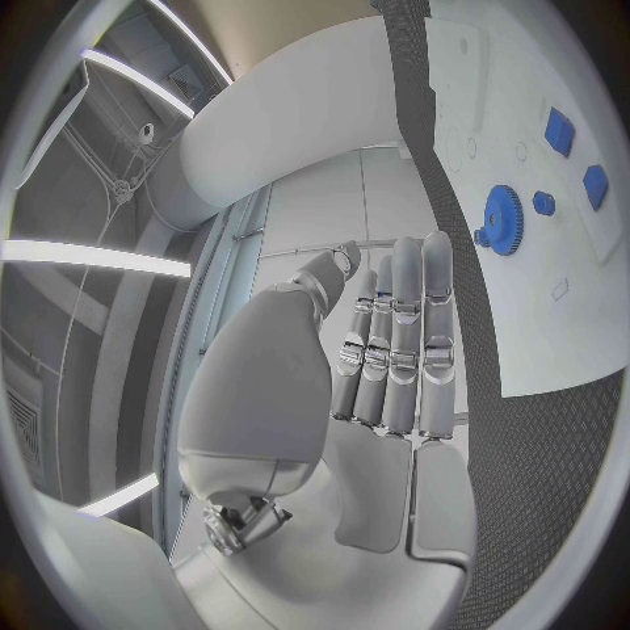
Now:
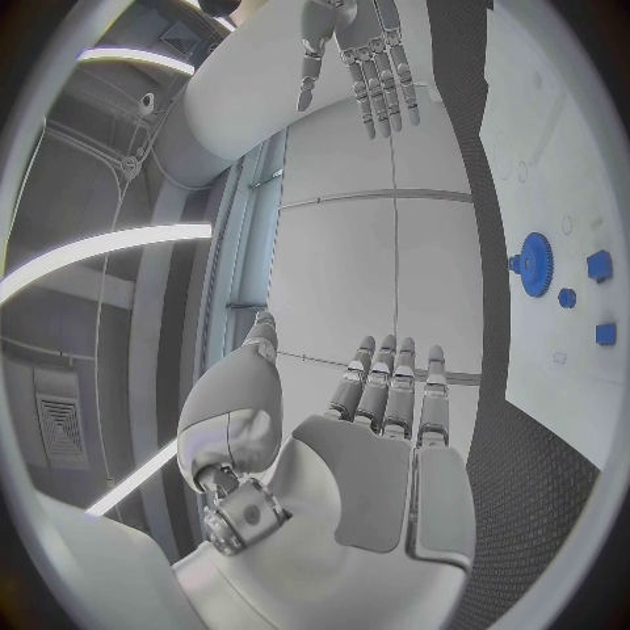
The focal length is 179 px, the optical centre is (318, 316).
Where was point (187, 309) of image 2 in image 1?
[158, 348]
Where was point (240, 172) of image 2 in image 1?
[226, 223]
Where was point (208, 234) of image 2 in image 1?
[188, 274]
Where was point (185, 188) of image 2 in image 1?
[172, 227]
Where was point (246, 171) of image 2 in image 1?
[231, 222]
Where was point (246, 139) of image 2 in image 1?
[233, 189]
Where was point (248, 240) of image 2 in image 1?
[227, 290]
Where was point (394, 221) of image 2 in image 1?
[368, 269]
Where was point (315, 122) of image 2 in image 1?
[298, 181]
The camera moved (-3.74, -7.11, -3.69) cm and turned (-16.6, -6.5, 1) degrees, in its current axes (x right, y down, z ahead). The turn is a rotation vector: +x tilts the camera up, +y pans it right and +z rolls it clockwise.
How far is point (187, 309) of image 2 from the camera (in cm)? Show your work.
Same point in image 1: (158, 348)
Lens distortion: too large to triangulate
Depth ≈ 142.7 cm
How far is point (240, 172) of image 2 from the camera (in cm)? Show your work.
Same point in image 1: (226, 223)
Lens distortion: too large to triangulate
Depth ≈ 170.3 cm
